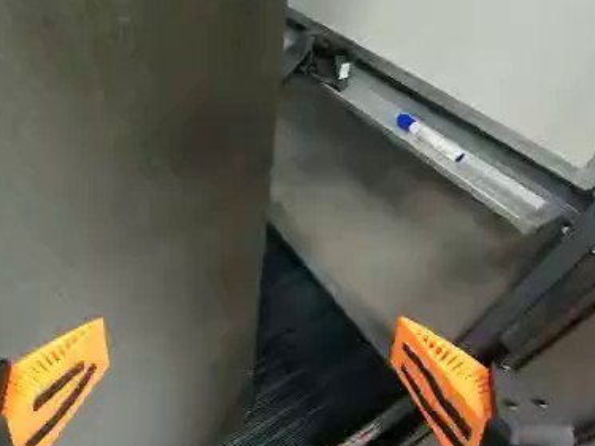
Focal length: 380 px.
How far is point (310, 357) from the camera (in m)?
1.077
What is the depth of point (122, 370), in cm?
36.7
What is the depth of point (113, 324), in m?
0.316
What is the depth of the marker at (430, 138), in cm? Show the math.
Physical span ≈ 12.4 cm
Edges: (397, 116), (462, 159)
Span in the image = √((462 - 397)² + (159 - 116)²) = 78 px
Depth = focal length × physical span / span in the image = 380 × 12.4 / 78 = 60.4 cm
